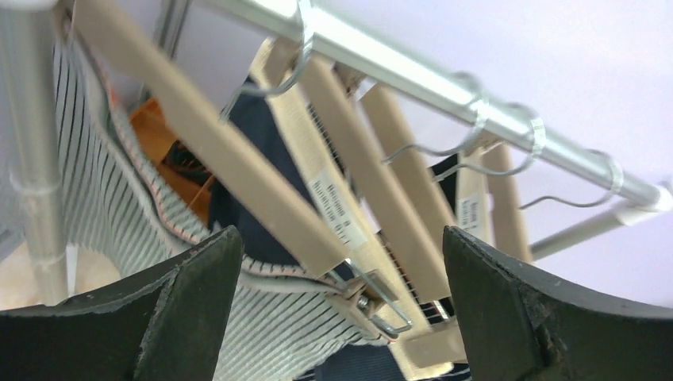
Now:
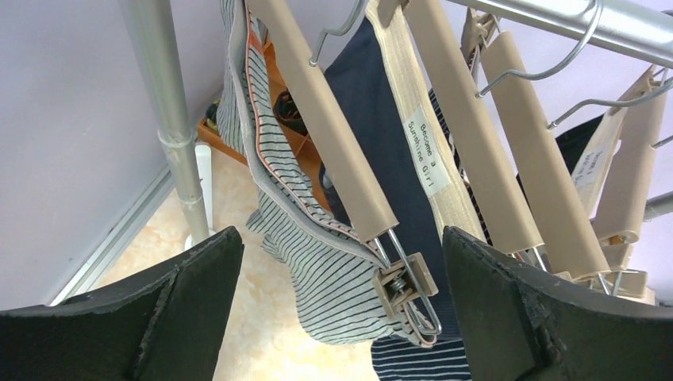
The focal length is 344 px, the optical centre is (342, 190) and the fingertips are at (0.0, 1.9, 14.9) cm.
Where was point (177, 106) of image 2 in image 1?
[44, 147]
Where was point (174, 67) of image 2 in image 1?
[49, 109]
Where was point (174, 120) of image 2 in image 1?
[37, 162]
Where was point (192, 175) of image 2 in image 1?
[53, 228]
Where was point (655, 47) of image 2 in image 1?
[519, 136]
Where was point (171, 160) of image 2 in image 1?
[24, 211]
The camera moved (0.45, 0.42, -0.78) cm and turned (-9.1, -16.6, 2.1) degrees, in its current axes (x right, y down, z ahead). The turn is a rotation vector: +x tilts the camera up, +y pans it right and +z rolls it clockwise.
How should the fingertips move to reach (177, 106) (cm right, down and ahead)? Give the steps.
Match in image 1: (44, 147)
Lens distortion: small
Corrected for the turn = (44, 147) rotated by (9.1, 16.6, -2.1) degrees = (180, 110)
Shift in y = 110 − 106 = 4 px, too small to triangulate
Depth ≈ 20.6 cm
Right of the camera = (x − centre x) × depth / focal length = (177 − 342) × 20.6 / 344 = -9.9 cm
Down from the camera = (y − centre y) × depth / focal length = (106 − 190) × 20.6 / 344 = -5.0 cm
Offset = (right, down, depth) − fingertips = (-9.9, -5.0, 20.6) − (0.0, 1.9, 14.9) = (-9.9, -6.9, 5.7) cm
Would the fingertips close on that exact spot? no
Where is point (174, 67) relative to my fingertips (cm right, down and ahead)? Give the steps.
Match in image 1: (49, 109)
Lens distortion: small
Corrected for the turn = (49, 109) rotated by (9.1, 16.6, -2.1) degrees = (179, 76)
Shift in y = 76 − 67 = 9 px, too small to triangulate
Depth ≈ 18.1 cm
Right of the camera = (x − centre x) × depth / focal length = (174 − 342) × 18.1 / 344 = -8.8 cm
Down from the camera = (y − centre y) × depth / focal length = (67 − 190) × 18.1 / 344 = -6.5 cm
Offset = (right, down, depth) − fingertips = (-8.8, -6.5, 18.1) − (0.0, 1.9, 14.9) = (-8.8, -8.4, 3.2) cm
Would the fingertips close on that exact spot? no
